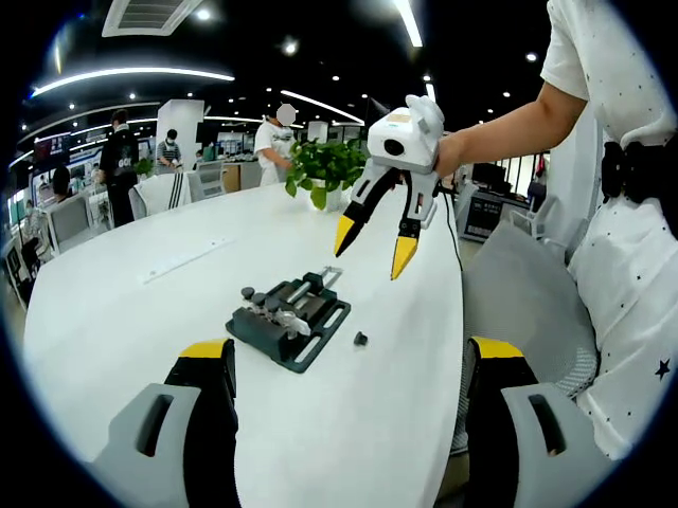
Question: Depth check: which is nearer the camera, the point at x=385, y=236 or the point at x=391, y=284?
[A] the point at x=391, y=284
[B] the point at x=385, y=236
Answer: [A]

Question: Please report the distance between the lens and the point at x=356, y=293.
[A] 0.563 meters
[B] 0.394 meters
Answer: [B]

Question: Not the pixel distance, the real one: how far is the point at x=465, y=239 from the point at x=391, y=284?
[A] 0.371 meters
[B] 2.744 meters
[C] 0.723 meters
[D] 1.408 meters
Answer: [B]

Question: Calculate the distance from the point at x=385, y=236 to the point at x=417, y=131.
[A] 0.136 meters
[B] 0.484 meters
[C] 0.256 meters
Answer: [B]

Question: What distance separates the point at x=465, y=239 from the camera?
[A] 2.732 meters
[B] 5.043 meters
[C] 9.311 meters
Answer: [A]

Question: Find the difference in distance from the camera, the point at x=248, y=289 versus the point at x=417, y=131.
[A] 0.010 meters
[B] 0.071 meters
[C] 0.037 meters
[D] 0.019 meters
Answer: [B]

